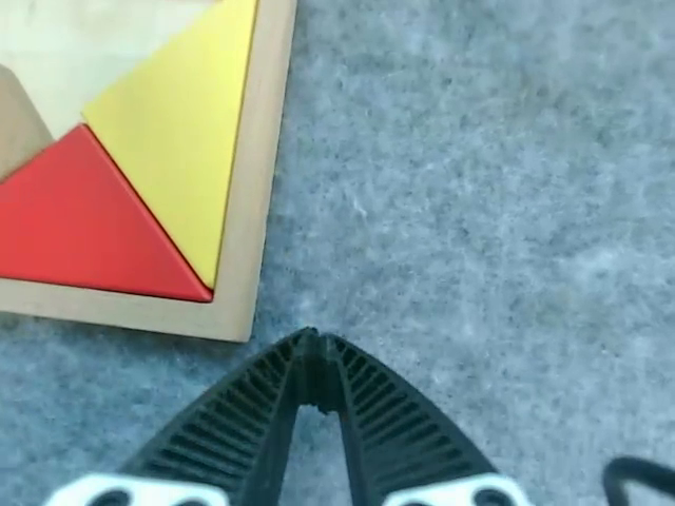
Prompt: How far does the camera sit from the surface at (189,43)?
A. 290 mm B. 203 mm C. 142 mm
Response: C

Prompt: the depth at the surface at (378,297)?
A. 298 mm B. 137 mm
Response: B

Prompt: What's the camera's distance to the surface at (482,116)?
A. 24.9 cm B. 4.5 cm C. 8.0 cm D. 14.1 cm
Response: D

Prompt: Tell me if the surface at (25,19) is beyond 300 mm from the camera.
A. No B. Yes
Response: A

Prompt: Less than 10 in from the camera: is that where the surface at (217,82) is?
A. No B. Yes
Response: B

